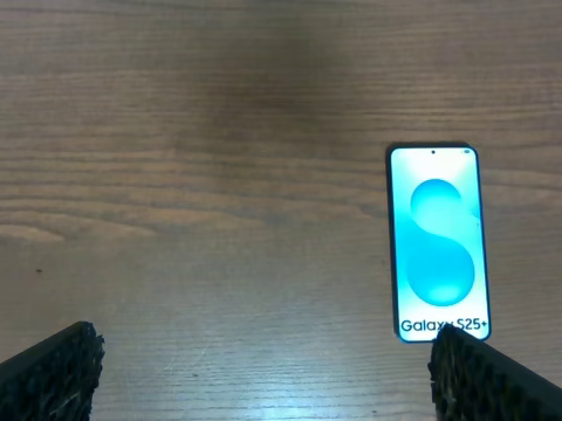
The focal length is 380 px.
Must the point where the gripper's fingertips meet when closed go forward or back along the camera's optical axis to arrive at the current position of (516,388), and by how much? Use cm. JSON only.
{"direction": "back", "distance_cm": 2.9}

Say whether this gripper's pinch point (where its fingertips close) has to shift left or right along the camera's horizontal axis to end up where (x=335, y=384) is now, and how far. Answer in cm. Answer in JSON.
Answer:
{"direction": "right", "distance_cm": 4.6}

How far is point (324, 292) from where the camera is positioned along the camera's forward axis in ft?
1.001

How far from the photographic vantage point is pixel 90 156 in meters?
0.305

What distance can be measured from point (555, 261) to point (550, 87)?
15.3 cm

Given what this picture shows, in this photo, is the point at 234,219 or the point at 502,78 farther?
the point at 502,78

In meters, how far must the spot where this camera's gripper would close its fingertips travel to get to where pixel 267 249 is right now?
0.211

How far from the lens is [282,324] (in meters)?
0.300

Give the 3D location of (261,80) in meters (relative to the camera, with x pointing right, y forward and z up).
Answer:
(-0.017, 0.323, 0.111)

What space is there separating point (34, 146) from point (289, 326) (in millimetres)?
253

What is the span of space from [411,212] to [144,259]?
217 millimetres

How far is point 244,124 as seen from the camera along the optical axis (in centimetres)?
31.7

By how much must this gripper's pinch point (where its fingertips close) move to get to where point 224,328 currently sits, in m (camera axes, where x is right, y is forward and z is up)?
(-0.041, 0.201, -0.058)

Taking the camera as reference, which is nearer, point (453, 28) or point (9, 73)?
point (9, 73)

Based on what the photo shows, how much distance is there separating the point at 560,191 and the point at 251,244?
0.267m

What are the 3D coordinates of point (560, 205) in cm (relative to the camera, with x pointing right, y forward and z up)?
(23.7, 32.7, 0.4)

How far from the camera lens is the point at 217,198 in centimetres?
30.8

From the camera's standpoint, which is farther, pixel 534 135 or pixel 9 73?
pixel 534 135

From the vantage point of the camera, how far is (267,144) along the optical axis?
0.316 metres

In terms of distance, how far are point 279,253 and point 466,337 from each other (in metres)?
0.225

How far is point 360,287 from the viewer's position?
30.8 centimetres

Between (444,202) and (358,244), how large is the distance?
0.253 feet

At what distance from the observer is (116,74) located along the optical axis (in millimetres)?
315

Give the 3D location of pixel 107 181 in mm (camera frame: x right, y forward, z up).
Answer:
(-141, 304, 23)

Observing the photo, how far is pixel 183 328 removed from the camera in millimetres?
294
